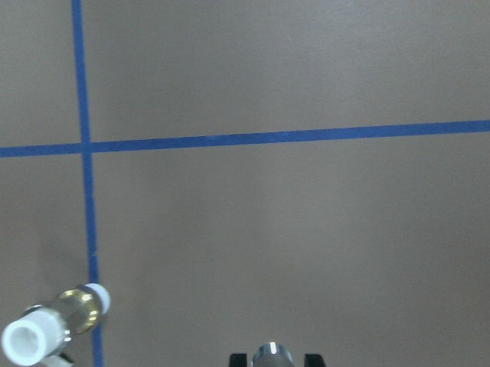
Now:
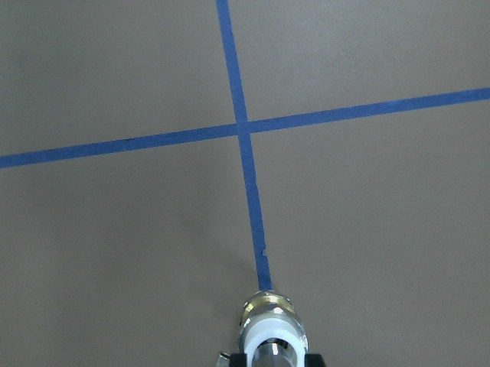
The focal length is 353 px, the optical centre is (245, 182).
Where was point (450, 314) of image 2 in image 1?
[239, 322]
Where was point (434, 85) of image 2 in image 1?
[251, 122]
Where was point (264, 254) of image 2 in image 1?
[95, 254]
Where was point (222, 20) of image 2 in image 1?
[76, 50]
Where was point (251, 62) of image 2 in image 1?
[97, 90]
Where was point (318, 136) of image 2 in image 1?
[147, 160]
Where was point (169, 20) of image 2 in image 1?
[34, 48]
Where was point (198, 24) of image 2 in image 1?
[57, 52]
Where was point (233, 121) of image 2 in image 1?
[78, 141]
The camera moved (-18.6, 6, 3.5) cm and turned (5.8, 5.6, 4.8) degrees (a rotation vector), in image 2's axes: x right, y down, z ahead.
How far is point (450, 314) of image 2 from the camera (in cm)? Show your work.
Same point in image 1: (239, 322)
Lens distortion: small
Corrected for the turn = (239, 322) rotated by (-5.8, -5.6, -4.8) degrees = (217, 368)
Parallax in x = 217 - 450 = -233 px
Pixels from centre = 217 - 245 = -28 px
Depth = (focal length × move right - pixels from centre × move ahead) / parallax = (353 × (-18.6) - (-28) × 3.5) / (-233) = (-6565.8 - (-98)) / (-233) = -6467.8 / (-233) = 27.8 cm
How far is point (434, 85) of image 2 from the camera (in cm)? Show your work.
Same point in image 1: (251, 122)
Lens distortion: small
Corrected for the turn = (251, 122) rotated by (-5.8, -5.6, -4.8) degrees = (213, 159)
Parallax in x = 213 - 434 = -221 px
Pixels from centre = 213 - 245 = -32 px
Depth = (focal length × move right - pixels from centre × move ahead) / parallax = (353 × (-18.6) - (-32) × 3.5) / (-221) = (-6565.8 - (-112)) / (-221) = -6453.8 / (-221) = 29.2 cm
